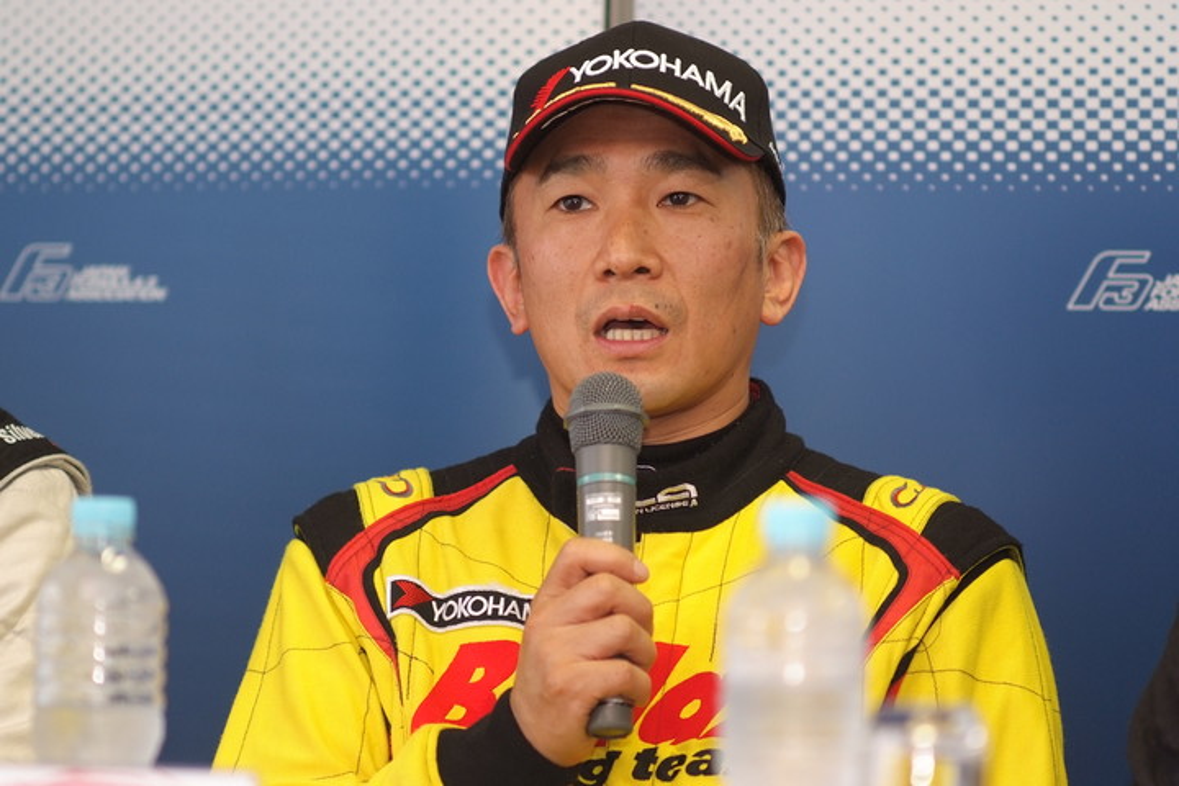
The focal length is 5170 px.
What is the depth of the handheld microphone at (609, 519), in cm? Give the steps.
Opposite edges: (604, 373), (604, 740)
True size across the line of sight ≈ 20.9 cm
Size in the image = 740 - 373 = 367 px
Distance from the camera = focal length × true size / size in the image = 5170 × 20.9 / 367 = 294.4 cm
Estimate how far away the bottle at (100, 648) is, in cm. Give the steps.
Opposite edges: (103, 495), (98, 767)
True size across the line of sight ≈ 13.7 cm
Size in the image = √((103 - 98)² + (767 - 495)²) = 272 px
Distance from the camera = focal length × true size / size in the image = 5170 × 13.7 / 272 = 260.4 cm
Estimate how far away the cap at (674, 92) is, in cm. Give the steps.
Opposite edges: (502, 157), (779, 155)
True size across the line of sight ≈ 16.9 cm
Size in the image = √((779 - 502)² + (157 - 155)²) = 277 px
Distance from the camera = focal length × true size / size in the image = 5170 × 16.9 / 277 = 315.4 cm
